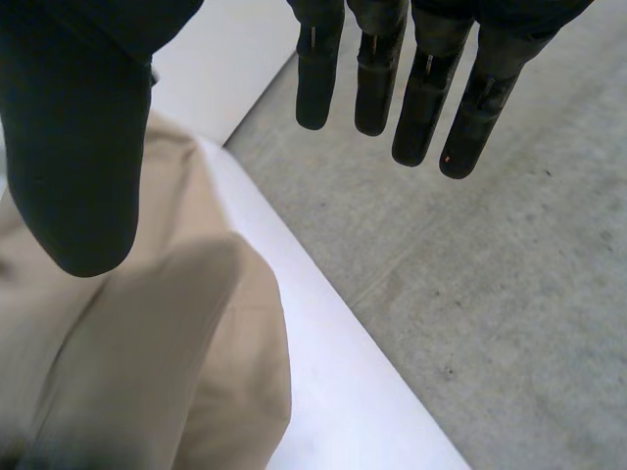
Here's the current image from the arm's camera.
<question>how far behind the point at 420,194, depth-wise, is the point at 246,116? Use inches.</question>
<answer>11.5</answer>
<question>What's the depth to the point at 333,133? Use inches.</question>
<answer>34.7</answer>
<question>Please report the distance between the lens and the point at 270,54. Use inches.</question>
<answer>37.0</answer>
